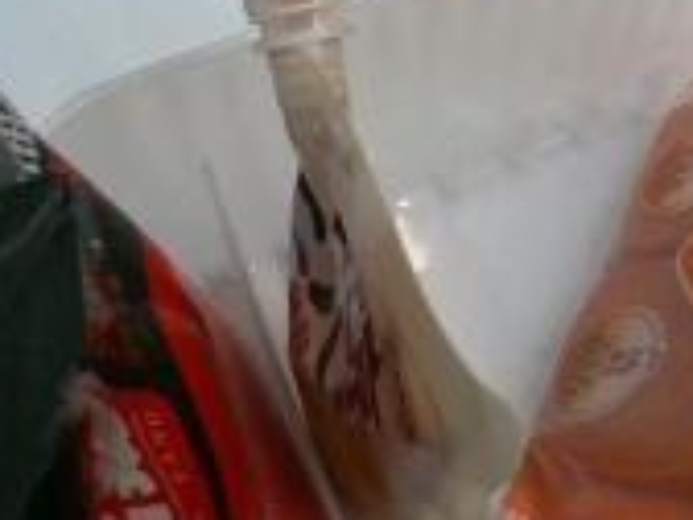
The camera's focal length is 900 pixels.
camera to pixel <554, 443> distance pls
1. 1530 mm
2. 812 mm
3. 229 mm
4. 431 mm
3

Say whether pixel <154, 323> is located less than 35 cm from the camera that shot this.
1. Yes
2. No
1

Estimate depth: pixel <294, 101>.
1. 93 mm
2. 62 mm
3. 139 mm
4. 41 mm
3

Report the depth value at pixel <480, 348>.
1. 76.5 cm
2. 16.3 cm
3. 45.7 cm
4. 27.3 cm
4

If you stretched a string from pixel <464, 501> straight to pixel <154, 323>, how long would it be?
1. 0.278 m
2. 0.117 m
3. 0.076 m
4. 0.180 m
3

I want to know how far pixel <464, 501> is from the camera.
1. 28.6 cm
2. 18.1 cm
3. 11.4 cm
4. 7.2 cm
3

